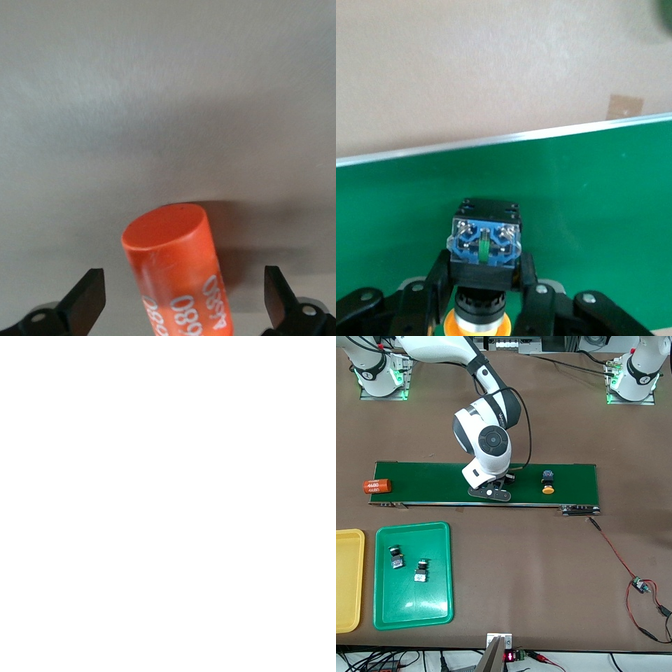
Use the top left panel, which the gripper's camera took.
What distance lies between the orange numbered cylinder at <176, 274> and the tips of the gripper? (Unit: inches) About 1.5 in
